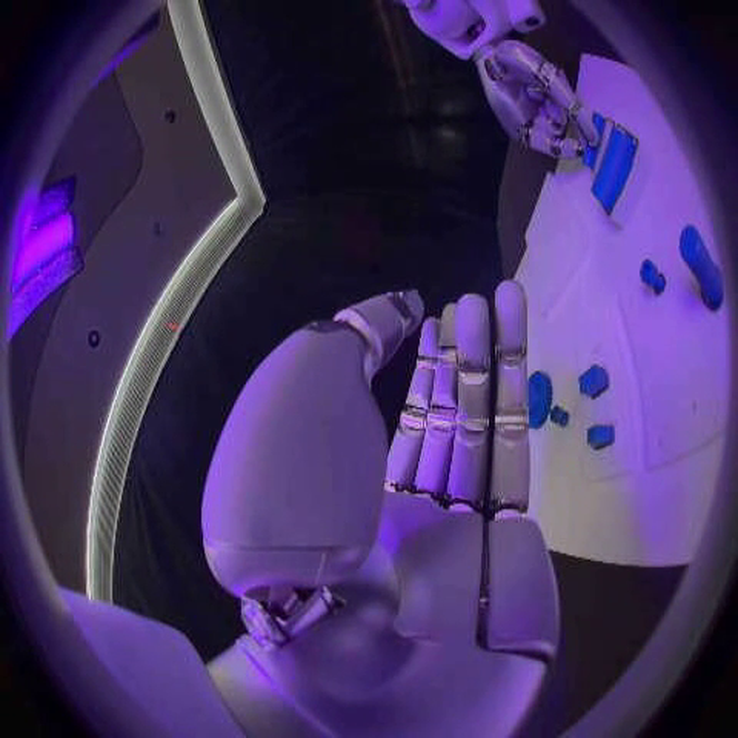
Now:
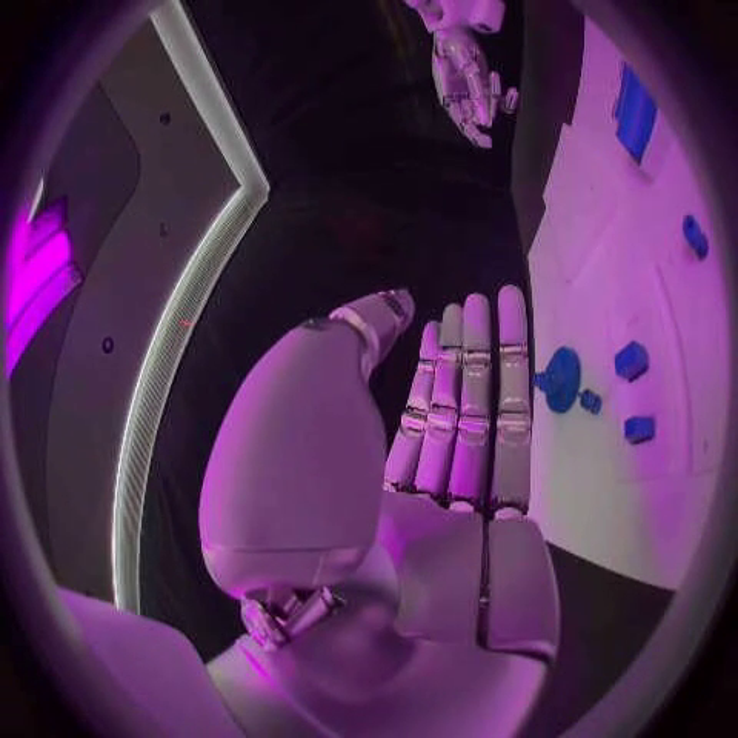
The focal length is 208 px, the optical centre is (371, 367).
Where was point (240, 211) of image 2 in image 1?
[234, 221]
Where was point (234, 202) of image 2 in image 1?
[229, 211]
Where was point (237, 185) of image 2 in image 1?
[234, 194]
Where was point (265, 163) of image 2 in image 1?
[262, 176]
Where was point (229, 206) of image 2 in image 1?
[224, 215]
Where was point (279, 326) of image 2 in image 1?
[267, 339]
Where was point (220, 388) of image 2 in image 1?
[205, 395]
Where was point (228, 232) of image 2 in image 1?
[221, 240]
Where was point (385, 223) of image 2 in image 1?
[376, 248]
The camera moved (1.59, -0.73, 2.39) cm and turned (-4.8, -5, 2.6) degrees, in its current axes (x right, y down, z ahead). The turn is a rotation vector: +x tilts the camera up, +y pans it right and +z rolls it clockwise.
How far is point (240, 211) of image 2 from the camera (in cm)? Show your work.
Same point in image 1: (234, 221)
Lens distortion: too large to triangulate
Estimated depth: about 115.0 cm
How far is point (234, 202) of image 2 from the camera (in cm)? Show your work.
Same point in image 1: (229, 211)
Lens distortion: too large to triangulate
Estimated depth: about 110.5 cm
